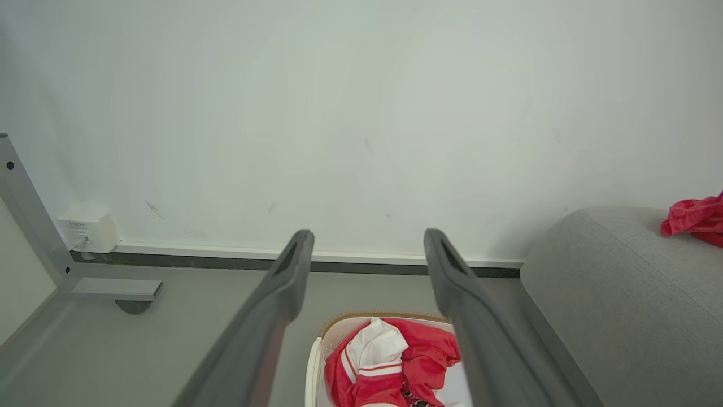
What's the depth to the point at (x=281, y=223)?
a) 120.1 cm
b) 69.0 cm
b
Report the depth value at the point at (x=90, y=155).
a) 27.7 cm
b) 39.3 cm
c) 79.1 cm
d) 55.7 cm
d
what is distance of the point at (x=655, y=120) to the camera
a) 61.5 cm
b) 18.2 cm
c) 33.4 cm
a
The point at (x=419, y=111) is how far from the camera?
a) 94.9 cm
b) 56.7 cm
b
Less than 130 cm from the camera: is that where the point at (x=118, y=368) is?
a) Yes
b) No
a
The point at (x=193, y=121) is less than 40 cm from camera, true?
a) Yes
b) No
b
